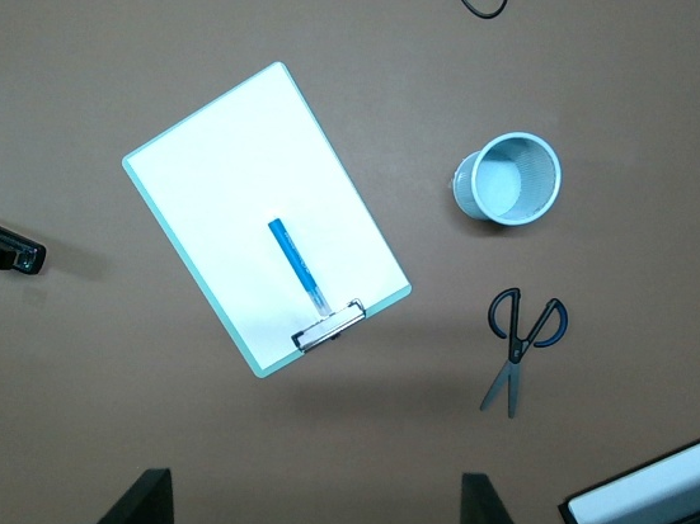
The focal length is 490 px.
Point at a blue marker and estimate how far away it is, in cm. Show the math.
Pixel: (297, 265)
Edges: (273, 221), (326, 315)
Size in the image = sqrt((326 - 273)^2 + (315 - 221)^2) = 108 px
Physical size ≈ 12.8 cm
Distance from the camera = focal length * physical size / size in the image = 490 * 12.8 / 108 = 58.1 cm
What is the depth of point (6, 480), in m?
0.633
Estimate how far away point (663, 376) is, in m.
0.616
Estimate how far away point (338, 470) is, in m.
0.633
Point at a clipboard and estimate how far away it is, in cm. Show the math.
Pixel: (250, 161)
Edges: (199, 109), (339, 332)
Size in the image = sqrt((339 - 199)^2 + (332 - 109)^2) = 263 px
Physical size ≈ 30.7 cm
Distance from the camera = focal length * physical size / size in the image = 490 * 30.7 / 263 = 57.2 cm
